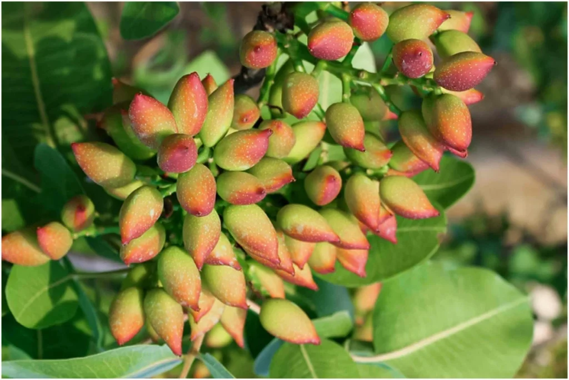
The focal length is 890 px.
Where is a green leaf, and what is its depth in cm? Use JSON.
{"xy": [397, 253], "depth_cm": 32.9}
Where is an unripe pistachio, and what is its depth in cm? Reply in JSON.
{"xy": [165, 317], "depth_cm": 27.1}
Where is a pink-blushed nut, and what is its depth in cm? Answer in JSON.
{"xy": [218, 114], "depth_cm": 26.2}
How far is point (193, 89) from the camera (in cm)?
25.6
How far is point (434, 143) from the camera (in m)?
0.273
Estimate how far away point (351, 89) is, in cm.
28.7
